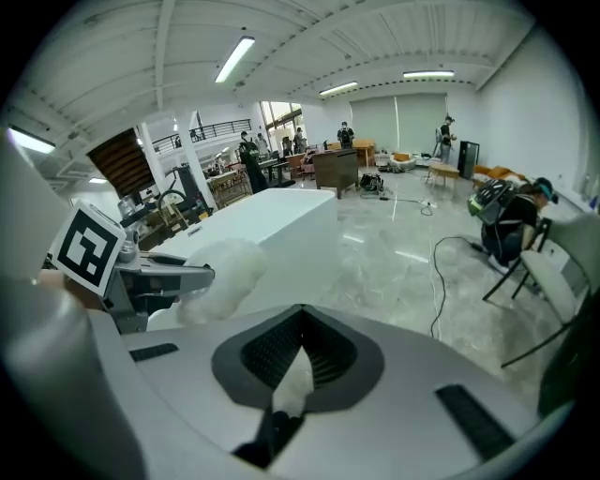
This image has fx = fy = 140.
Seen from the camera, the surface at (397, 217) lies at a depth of 1.46m.
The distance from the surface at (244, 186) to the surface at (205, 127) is 6.76m.
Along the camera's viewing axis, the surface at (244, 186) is 3.21m out.
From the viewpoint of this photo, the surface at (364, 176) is 2.28m away.
